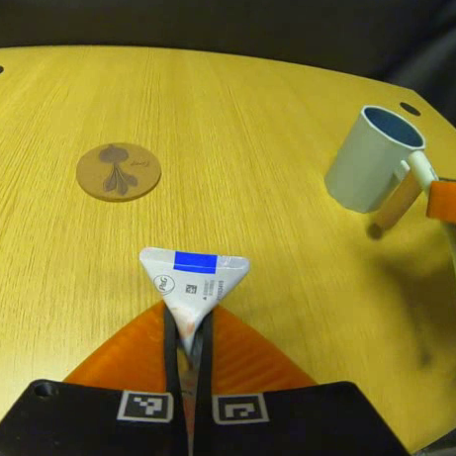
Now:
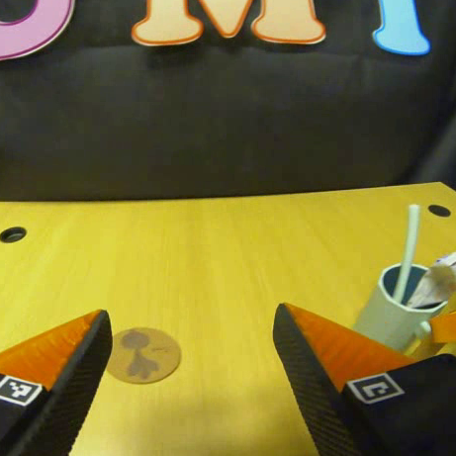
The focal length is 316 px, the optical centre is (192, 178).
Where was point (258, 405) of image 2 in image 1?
[239, 231]
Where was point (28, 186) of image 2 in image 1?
[9, 34]
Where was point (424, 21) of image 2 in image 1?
out of view
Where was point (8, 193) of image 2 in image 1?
out of view
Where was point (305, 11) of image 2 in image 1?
out of view
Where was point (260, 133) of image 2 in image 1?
[252, 0]
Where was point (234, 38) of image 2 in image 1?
out of view
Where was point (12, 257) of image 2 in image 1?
out of view
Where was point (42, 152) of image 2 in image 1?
out of view
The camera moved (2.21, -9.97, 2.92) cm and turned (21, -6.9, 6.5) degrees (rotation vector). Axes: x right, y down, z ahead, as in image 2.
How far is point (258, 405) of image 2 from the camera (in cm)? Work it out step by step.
Match in image 1: (239, 231)
Lens distortion: too large to triangulate
Depth: about 22.0 cm
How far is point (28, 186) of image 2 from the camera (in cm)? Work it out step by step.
Match in image 1: (9, 34)
Lens distortion: too large to triangulate
Depth: about 57.1 cm
